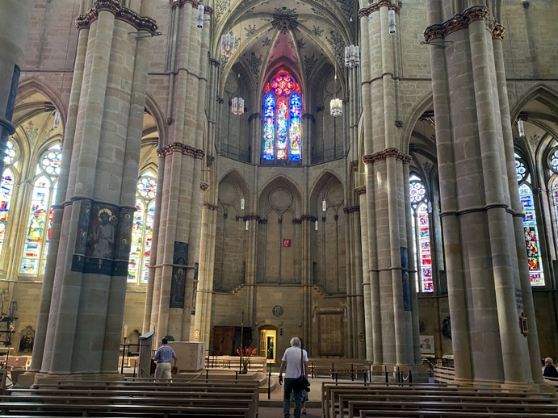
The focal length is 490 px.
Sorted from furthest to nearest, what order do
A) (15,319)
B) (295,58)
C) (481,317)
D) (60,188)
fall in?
(295,58) > (15,319) > (60,188) > (481,317)

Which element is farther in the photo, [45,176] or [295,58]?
[295,58]

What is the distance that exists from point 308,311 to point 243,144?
13.8 metres

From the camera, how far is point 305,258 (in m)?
35.7

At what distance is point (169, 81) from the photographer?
22943mm

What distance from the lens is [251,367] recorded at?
22.3 m

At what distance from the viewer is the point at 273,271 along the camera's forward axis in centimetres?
3654

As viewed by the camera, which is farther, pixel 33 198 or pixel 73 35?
pixel 33 198

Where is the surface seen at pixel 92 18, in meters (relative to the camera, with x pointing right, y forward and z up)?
(-5.24, 13.58, 5.37)

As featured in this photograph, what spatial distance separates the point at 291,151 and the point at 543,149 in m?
17.4

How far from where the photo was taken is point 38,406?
18.1 feet

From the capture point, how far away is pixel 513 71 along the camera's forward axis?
23.3 metres

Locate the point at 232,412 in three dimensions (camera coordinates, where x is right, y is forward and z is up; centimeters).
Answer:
(-53, 552, -229)

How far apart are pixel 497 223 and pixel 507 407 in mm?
6274

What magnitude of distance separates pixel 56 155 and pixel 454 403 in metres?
31.8

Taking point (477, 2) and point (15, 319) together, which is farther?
point (15, 319)

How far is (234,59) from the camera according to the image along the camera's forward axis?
36245 millimetres

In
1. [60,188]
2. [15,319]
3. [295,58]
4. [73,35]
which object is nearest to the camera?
[60,188]

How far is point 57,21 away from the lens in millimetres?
23023

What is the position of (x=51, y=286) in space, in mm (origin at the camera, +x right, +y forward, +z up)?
(-6538, 13984, -2236)

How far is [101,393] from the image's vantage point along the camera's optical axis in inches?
284

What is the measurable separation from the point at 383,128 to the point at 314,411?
15091 millimetres

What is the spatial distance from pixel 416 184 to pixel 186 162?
64.7ft
